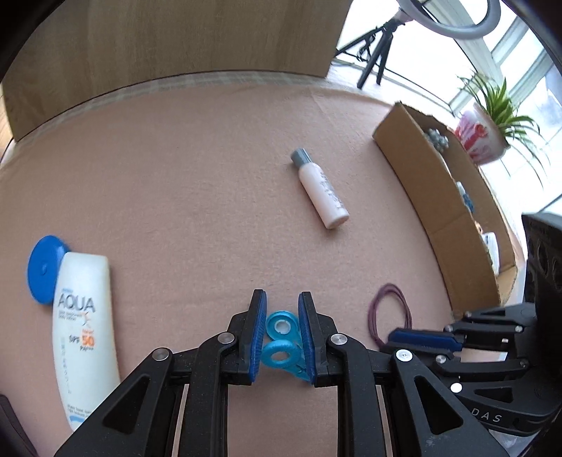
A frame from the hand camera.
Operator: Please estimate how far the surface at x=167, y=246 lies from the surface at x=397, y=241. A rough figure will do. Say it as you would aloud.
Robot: nineteen centimetres
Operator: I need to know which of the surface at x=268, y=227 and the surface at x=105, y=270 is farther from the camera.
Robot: the surface at x=268, y=227
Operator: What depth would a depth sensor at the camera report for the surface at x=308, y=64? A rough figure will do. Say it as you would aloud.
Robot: twenty-seven centimetres
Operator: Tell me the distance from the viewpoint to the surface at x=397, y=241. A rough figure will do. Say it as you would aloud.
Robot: nineteen centimetres
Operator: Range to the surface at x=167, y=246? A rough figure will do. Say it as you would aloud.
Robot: thirteen centimetres
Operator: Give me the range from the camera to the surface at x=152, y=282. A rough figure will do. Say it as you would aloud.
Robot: eleven centimetres
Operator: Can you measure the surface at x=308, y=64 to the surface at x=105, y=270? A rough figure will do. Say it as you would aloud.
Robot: thirty-eight centimetres
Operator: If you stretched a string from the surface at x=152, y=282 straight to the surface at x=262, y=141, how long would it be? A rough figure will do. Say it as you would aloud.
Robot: fifteen centimetres
